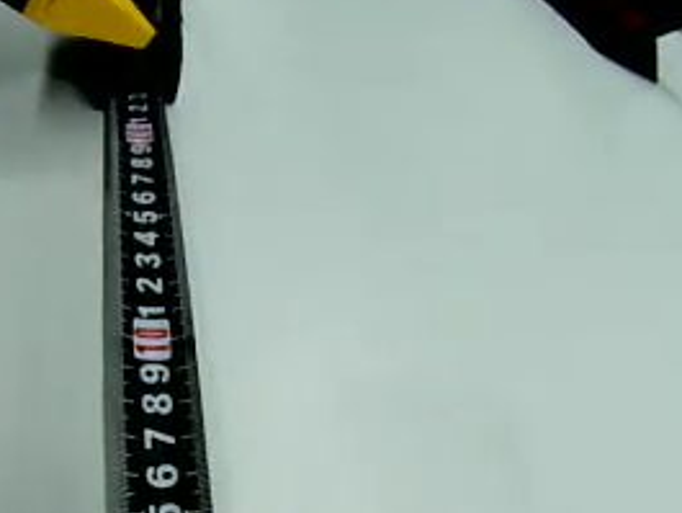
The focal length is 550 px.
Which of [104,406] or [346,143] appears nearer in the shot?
[104,406]

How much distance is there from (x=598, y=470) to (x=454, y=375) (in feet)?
0.20

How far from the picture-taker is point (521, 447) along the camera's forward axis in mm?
160

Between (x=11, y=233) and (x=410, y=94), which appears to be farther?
(x=410, y=94)

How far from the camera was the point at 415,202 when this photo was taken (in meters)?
0.21

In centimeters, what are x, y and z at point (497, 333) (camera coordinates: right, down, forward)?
(5.5, 2.3, 18.4)

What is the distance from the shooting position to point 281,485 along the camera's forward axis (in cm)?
13.5

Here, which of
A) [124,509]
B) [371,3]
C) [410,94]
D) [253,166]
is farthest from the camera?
[371,3]

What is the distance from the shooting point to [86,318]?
0.500 feet

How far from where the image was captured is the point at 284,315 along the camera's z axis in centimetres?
16.8

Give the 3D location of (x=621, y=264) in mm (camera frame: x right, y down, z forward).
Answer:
(129, -6, 228)

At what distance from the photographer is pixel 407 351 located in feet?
0.56

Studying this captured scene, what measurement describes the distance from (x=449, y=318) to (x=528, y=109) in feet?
0.53

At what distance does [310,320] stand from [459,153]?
0.12m

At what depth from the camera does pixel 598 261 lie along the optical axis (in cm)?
22.3

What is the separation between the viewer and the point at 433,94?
0.27 m

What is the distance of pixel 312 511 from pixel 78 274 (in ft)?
0.34

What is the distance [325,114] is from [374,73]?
49mm

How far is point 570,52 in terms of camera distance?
0.37 m

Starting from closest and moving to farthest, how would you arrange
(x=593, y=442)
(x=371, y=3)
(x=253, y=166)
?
(x=593, y=442)
(x=253, y=166)
(x=371, y=3)

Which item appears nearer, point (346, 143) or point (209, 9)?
point (346, 143)

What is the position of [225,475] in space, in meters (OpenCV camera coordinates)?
(-0.030, 0.058, 0.133)

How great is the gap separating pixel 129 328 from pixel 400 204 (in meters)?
0.12
